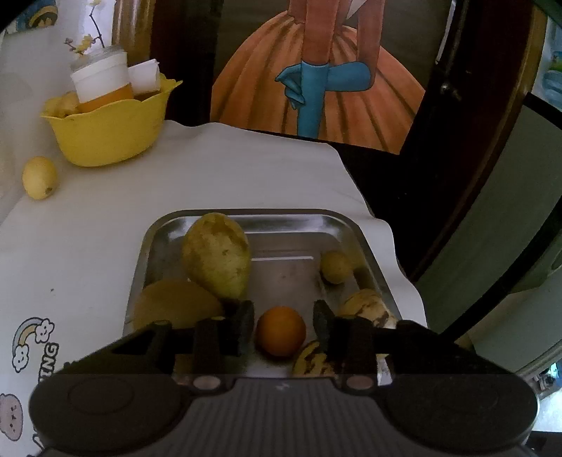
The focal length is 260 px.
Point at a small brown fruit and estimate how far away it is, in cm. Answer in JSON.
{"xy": [335, 266], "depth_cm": 20.6}
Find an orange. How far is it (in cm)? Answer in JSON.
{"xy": [280, 335], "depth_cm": 15.5}
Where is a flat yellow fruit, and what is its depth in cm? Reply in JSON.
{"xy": [175, 306], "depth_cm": 13.5}
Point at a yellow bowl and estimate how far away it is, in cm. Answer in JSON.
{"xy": [108, 129], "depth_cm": 23.6}
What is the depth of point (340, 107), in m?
0.633
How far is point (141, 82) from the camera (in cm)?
28.0
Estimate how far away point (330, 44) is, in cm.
50.2
